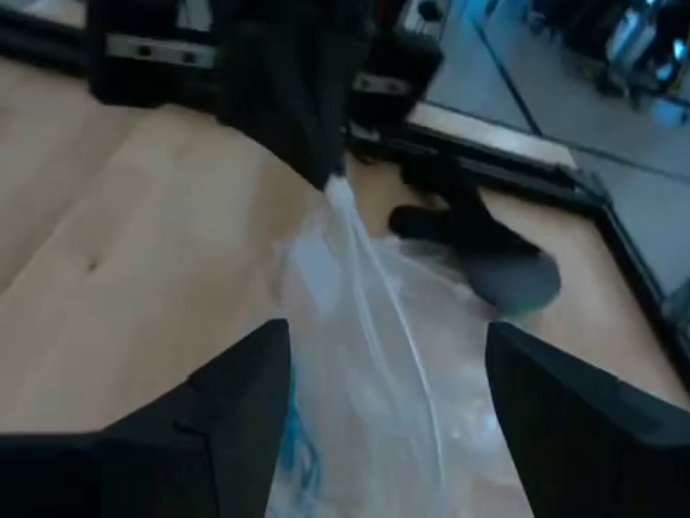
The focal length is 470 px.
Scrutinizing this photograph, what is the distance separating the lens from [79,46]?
49.7 cm

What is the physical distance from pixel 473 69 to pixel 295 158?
3406mm

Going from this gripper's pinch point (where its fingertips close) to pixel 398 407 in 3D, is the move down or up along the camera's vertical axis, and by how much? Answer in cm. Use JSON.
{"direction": "down", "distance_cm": 7.8}

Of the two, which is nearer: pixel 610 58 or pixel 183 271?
pixel 183 271

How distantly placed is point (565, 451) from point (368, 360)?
0.256 meters

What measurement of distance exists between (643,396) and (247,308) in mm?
283

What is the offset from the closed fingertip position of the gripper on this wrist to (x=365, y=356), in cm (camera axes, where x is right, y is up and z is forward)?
(0.5, -4.9, 21.8)

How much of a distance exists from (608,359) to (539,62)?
388.1 cm

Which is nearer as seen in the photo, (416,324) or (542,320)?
(416,324)

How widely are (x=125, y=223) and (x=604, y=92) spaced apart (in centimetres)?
407.0

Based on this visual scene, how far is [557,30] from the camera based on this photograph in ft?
13.513

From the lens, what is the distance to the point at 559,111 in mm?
3024

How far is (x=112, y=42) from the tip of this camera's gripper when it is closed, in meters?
0.184

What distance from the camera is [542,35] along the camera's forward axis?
4.238m

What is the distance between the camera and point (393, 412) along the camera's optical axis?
0.990 ft

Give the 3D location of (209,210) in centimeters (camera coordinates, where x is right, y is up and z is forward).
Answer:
(-11.3, 4.0, 38.9)

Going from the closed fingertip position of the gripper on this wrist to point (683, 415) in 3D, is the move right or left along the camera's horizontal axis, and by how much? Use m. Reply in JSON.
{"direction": "right", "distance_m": 0.037}

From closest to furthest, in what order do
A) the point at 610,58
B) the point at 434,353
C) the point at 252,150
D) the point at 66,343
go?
the point at 66,343, the point at 434,353, the point at 252,150, the point at 610,58

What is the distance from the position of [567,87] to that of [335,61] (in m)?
3.762

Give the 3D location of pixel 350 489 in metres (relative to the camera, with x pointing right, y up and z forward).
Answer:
(0.003, -0.128, 0.259)

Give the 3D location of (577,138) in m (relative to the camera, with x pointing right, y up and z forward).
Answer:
(1.360, 0.703, 2.750)

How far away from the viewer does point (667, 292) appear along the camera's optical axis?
17.96 inches

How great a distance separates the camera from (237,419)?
0.225 ft

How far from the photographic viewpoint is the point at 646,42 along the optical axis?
149.66 inches

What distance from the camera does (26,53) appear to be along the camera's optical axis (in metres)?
0.468

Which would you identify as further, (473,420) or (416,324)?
(416,324)

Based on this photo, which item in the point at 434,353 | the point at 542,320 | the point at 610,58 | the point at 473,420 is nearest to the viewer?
the point at 473,420
